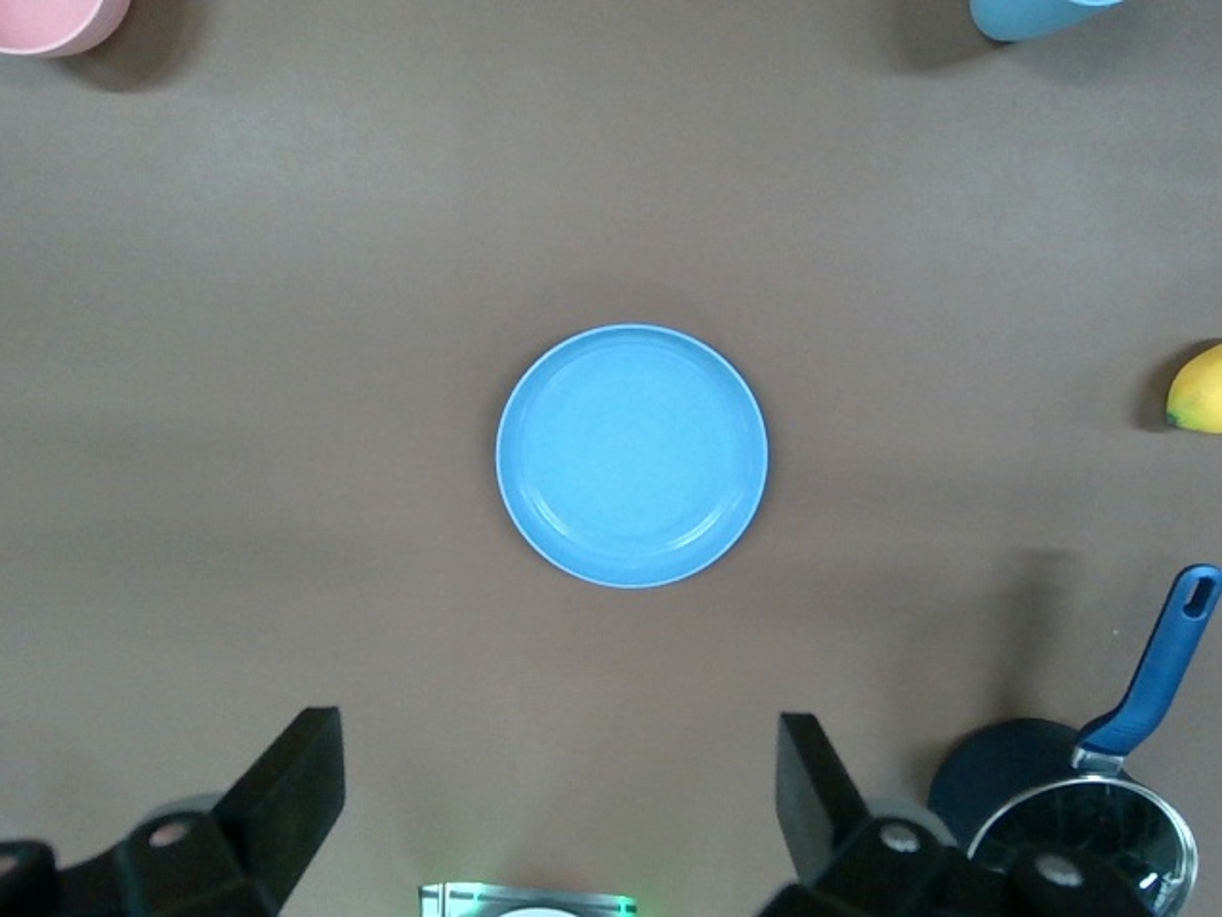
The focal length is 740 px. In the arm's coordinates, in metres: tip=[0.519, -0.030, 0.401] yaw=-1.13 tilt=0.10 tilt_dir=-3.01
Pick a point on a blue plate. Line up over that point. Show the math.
Blue plate: pixel (631, 440)
Going straight down, the gripper lands at: (612, 427)
Offset right in the image: about 0.014 m
Offset up in the image: about -0.011 m
Image right, in the arm's axes = (cos(yaw), sin(yaw)) = (cos(-1.13), sin(-1.13)) = (0.427, -0.904)
Image up, in the arm's axes = (-sin(yaw), cos(yaw)) = (0.904, 0.427)
Move = offset right * image right + offset up * image up = 0.014 * (0.427, -0.904) + (-0.011) * (0.904, 0.427) = (-0.004, -0.017) m
New position = tip + move = (0.519, -0.030) + (-0.004, -0.017) = (0.515, -0.047) m
Length of the move = sqrt((-0.004)^2 + (-0.017)^2) = 0.017 m
Lined up before the move (within 0.02 m)? 0.017 < 0.02, so yes
